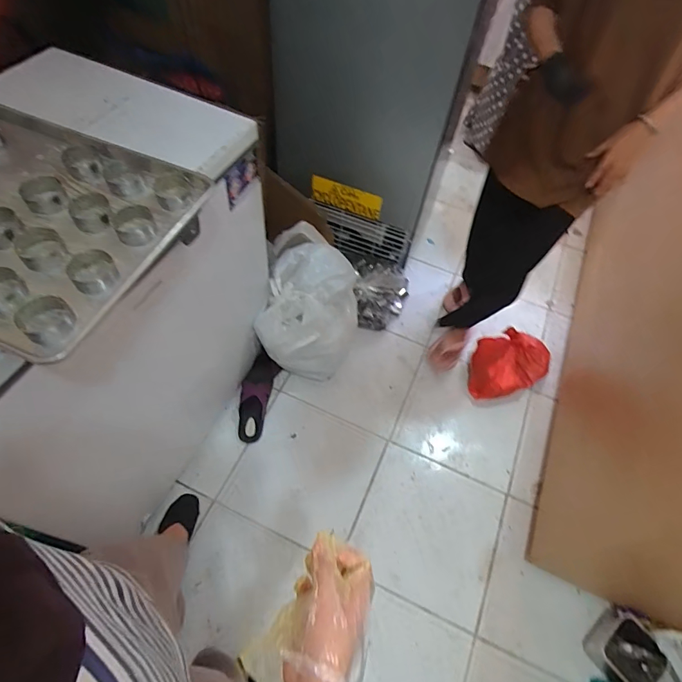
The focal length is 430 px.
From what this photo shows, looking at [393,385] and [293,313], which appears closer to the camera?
[293,313]

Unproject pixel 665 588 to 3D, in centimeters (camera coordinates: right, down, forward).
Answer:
(73.7, 56.2, 97.5)

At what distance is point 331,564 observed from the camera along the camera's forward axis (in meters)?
0.37

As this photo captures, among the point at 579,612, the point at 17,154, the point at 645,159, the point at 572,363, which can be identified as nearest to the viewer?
the point at 17,154

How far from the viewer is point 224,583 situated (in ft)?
3.70

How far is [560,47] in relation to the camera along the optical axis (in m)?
0.82

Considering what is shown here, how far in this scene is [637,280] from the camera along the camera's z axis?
1.33m

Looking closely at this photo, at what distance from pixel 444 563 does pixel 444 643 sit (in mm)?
201

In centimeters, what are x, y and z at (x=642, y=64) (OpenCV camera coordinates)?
(55.7, -51.0, 79.3)

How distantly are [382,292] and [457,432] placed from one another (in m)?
0.55

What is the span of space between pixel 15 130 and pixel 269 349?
0.78m

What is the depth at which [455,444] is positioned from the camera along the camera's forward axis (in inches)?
54.81

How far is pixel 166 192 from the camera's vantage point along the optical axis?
28.96 inches

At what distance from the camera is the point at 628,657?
3.446 ft

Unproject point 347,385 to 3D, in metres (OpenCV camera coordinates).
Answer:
(0.021, 0.151, 1.468)

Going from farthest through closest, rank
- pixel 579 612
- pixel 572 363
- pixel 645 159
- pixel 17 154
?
pixel 572 363, pixel 645 159, pixel 579 612, pixel 17 154

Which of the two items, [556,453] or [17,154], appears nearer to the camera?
[17,154]

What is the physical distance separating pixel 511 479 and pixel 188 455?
3.263 feet

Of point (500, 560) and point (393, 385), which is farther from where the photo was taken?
point (393, 385)

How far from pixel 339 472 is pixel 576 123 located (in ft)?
3.53

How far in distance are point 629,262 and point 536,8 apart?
34.72 inches

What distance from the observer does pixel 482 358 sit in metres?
1.44

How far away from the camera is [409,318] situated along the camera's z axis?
1669 mm
